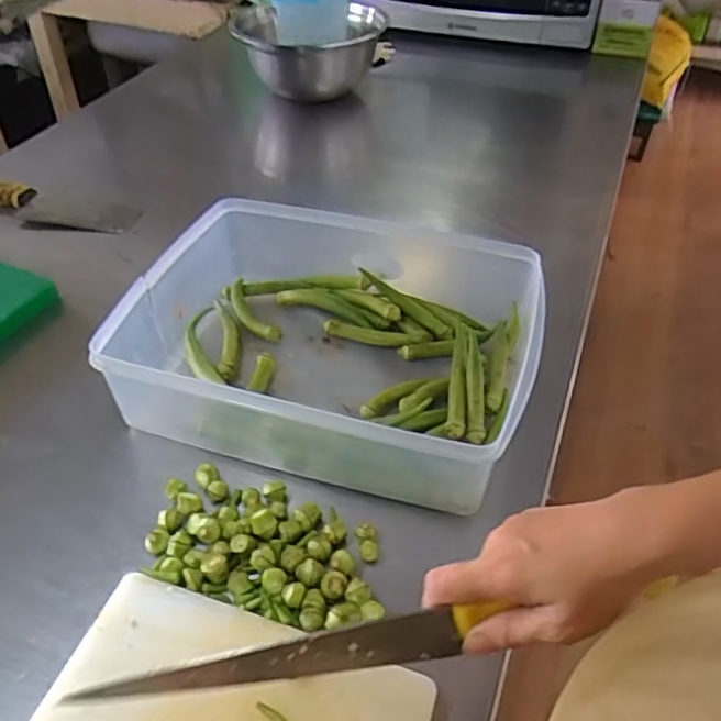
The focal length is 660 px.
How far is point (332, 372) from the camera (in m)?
0.595
